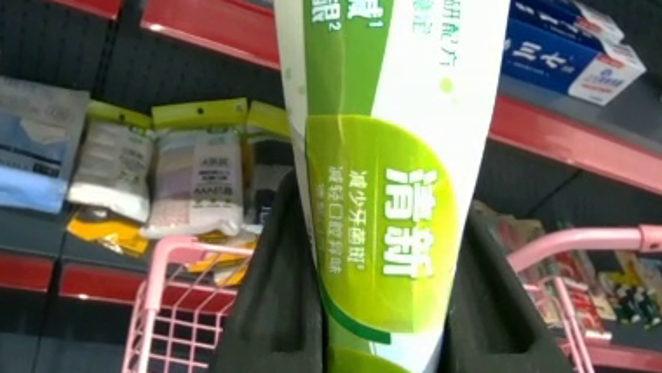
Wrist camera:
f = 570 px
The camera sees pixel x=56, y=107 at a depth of 76 centimeters.
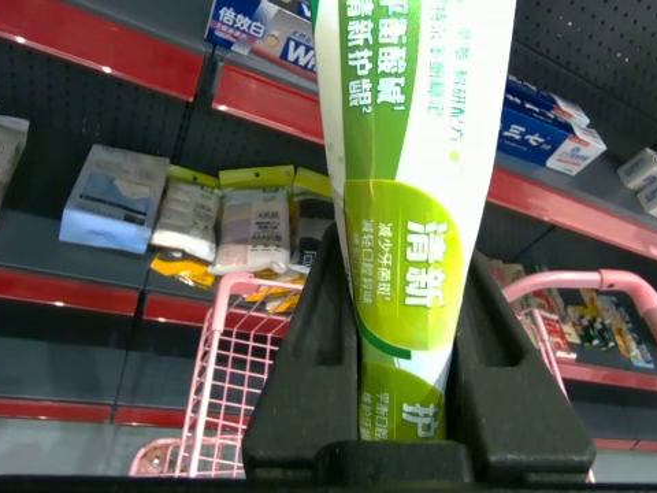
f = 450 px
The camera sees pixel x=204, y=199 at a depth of 80 centimeters.
